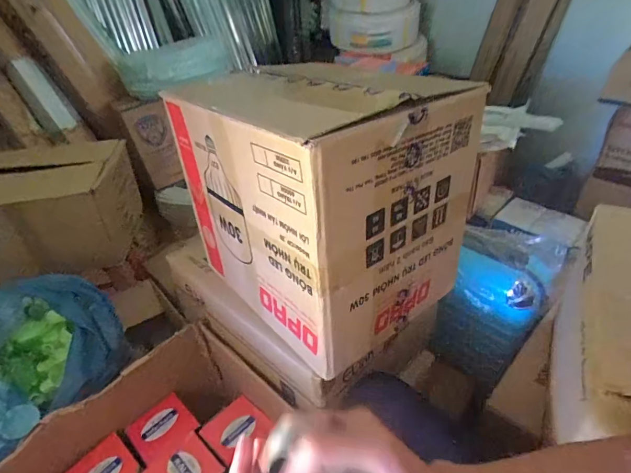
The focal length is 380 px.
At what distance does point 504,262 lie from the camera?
89.7 cm

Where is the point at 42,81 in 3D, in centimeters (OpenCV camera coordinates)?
(-119.2, -67.7, 165.4)

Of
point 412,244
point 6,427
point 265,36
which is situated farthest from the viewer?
point 265,36

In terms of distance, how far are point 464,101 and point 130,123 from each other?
5.484 ft

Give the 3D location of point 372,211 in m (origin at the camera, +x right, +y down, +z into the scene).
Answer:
(0.072, -0.032, 0.478)

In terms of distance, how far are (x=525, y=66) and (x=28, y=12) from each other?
7.323 ft

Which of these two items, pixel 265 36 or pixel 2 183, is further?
pixel 265 36

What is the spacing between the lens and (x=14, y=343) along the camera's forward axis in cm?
82.3

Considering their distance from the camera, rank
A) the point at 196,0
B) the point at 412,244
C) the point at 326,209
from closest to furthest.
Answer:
the point at 326,209 → the point at 412,244 → the point at 196,0

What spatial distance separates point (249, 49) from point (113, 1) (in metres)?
0.781

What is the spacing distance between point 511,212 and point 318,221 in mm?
1289

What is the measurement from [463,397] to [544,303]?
0.942 feet

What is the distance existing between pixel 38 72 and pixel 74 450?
1.609 meters

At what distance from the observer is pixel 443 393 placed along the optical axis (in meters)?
0.906

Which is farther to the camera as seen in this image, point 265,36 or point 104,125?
point 265,36

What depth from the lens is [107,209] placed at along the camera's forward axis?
1072 millimetres

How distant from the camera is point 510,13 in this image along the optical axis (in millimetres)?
1695

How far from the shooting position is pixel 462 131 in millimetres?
535

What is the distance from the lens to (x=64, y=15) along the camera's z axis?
156.8 cm

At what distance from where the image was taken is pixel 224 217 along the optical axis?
2.137 feet

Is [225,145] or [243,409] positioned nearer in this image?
[225,145]

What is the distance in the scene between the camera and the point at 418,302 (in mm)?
652

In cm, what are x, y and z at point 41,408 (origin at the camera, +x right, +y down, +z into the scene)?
(-57.6, 36.2, 79.7)
